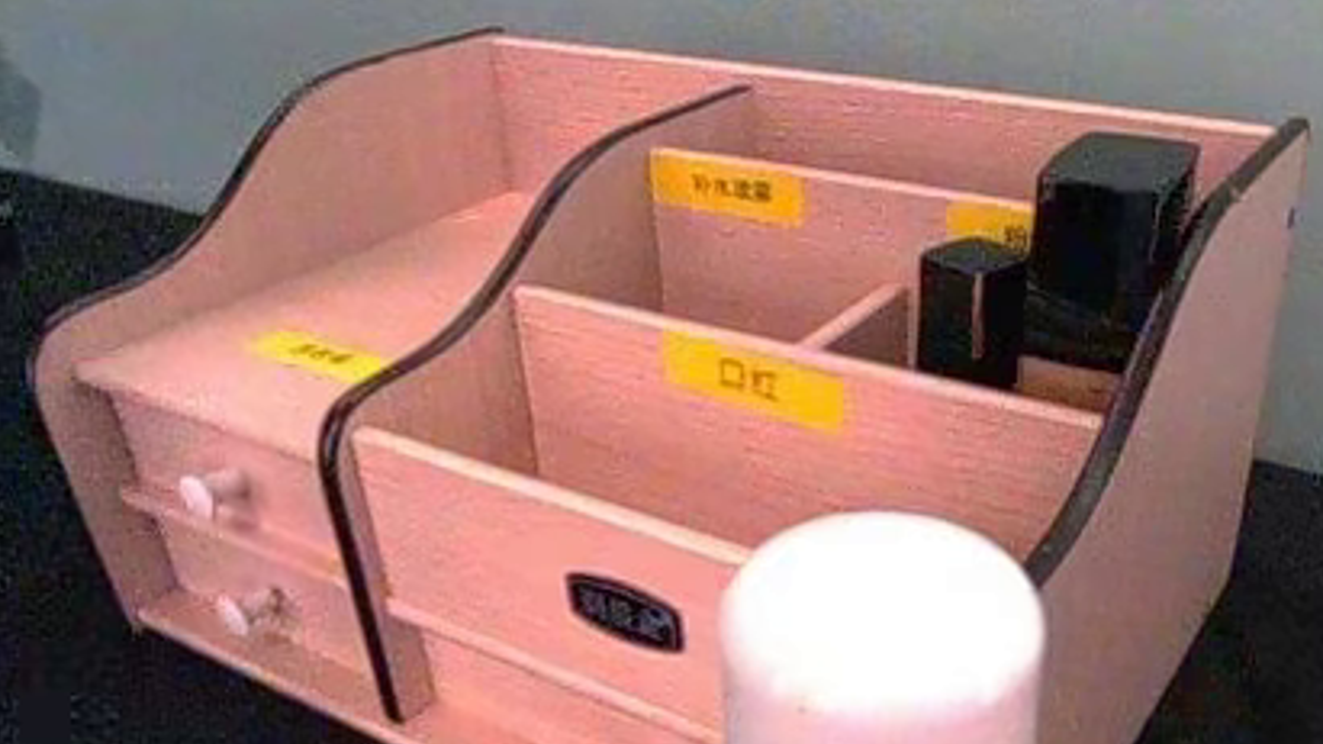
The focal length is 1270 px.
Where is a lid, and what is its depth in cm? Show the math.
Pixel: (883, 636)
Endpoints: (725, 694), (1034, 694)
Apparent span = 1034 - 725 = 309 px
True span: about 3.1 cm
Distance = focal length * true span / apparent span = 1270 * 3.1 / 309 = 12.7 cm
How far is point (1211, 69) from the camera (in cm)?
40.8
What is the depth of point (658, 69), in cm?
40.1
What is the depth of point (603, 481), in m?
0.334
